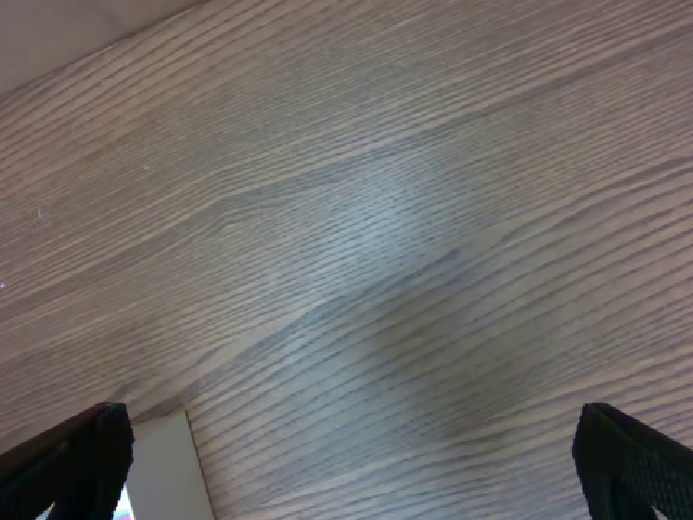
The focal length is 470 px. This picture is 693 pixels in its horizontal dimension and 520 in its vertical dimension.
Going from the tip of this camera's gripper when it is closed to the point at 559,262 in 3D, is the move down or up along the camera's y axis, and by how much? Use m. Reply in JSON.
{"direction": "up", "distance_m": 0.033}

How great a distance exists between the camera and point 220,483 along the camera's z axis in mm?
346

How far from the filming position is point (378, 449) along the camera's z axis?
33.6 cm

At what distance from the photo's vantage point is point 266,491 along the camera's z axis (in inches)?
13.47

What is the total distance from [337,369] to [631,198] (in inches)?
9.47

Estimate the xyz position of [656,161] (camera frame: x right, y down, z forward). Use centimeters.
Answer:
(21.7, -6.9, 32.6)

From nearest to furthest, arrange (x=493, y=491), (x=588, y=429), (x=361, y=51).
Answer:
(x=588, y=429), (x=493, y=491), (x=361, y=51)

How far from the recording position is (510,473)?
32.7 cm

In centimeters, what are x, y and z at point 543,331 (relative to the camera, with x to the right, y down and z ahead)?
(13.8, 5.0, 32.8)

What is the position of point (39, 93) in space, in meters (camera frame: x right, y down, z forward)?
(-0.247, -0.134, 0.372)

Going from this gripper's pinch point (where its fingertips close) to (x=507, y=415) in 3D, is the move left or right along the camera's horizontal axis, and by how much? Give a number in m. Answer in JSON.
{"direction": "right", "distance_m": 0.113}

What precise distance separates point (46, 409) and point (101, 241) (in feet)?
0.45

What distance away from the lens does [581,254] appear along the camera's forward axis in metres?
0.33

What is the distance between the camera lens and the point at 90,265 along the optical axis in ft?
1.19

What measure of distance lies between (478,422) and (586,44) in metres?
0.28

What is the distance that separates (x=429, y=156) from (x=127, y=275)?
0.24 meters

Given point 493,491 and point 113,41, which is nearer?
point 493,491

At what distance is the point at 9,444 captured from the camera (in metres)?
0.36

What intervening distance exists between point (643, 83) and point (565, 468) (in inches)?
10.88

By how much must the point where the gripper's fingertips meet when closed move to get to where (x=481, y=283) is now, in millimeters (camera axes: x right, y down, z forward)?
(97, -17, 239)

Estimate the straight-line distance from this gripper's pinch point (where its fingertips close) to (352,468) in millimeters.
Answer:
268

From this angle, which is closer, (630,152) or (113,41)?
(630,152)

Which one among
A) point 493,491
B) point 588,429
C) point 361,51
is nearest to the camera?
point 588,429

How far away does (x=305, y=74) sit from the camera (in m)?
0.35

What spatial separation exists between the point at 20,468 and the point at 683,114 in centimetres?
40.6

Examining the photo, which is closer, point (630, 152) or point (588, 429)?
point (588, 429)

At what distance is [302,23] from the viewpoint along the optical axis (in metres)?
0.35
